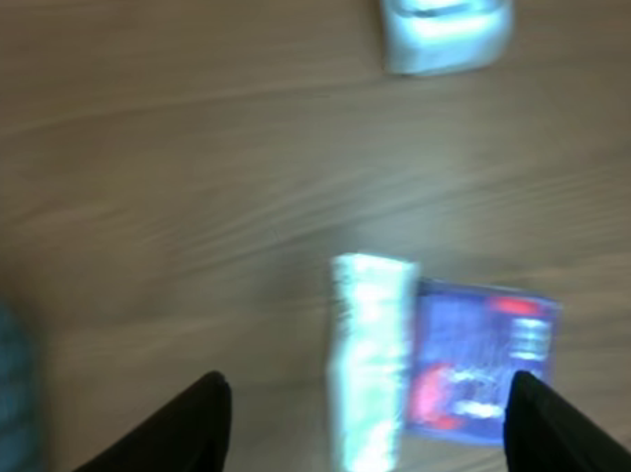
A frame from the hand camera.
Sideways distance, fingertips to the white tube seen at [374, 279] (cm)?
Right: 1.4 centimeters

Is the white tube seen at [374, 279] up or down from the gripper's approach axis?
Down

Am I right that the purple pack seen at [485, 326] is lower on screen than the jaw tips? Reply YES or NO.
NO

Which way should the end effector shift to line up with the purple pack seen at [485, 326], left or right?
Right

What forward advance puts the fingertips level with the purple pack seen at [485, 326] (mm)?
240 millimeters

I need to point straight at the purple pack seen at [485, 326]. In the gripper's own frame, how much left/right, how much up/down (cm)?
Right: 10.8 centimeters / down: 16.5 centimeters

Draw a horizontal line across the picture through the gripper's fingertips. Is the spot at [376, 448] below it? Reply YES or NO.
YES

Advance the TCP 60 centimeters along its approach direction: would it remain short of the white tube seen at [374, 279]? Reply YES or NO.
NO

